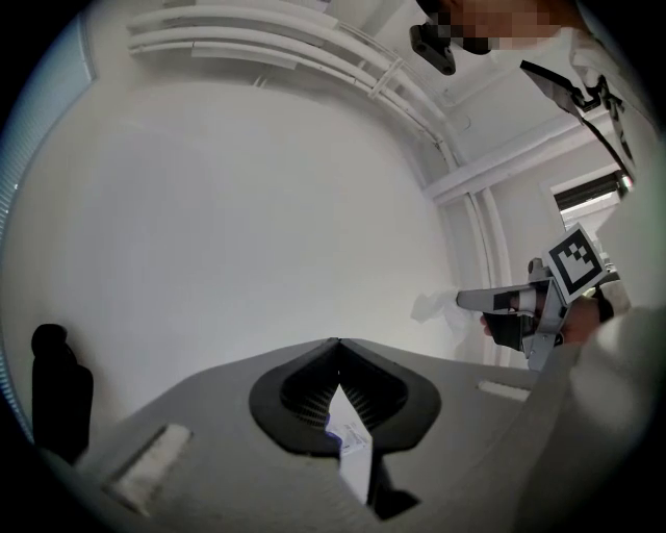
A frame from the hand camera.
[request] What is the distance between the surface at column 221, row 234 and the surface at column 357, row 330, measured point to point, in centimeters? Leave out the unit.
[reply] 70.9
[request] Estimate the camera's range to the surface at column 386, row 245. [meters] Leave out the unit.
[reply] 0.907
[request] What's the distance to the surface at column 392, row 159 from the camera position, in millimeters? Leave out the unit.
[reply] 1189
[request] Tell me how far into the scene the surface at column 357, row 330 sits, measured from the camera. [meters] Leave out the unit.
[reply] 0.704
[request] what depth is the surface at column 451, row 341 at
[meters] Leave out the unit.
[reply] 1.131
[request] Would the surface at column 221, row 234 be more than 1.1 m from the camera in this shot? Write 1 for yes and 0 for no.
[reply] 0
